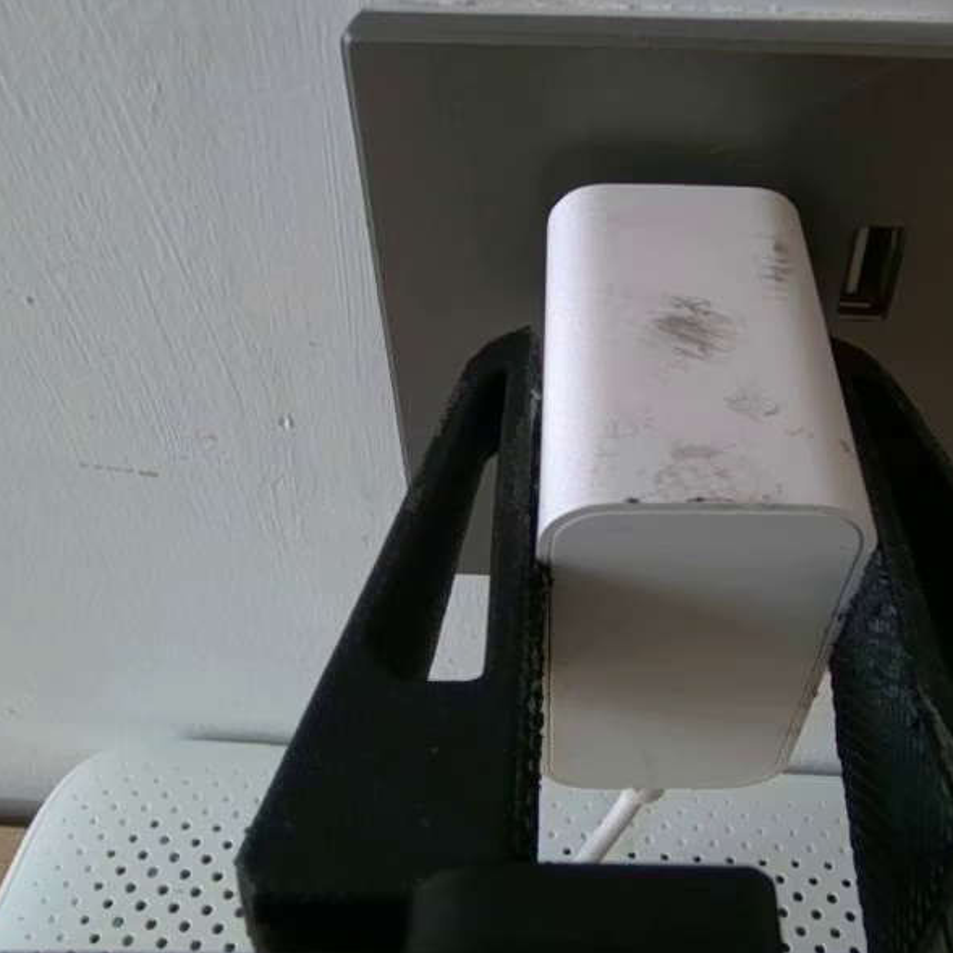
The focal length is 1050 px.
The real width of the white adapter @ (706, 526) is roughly 2.8 cm.
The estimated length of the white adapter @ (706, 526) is 6.9 cm.
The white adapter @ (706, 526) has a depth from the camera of 8.9 cm.
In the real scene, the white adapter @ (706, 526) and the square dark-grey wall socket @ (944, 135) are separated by 5.1 cm, point to point.
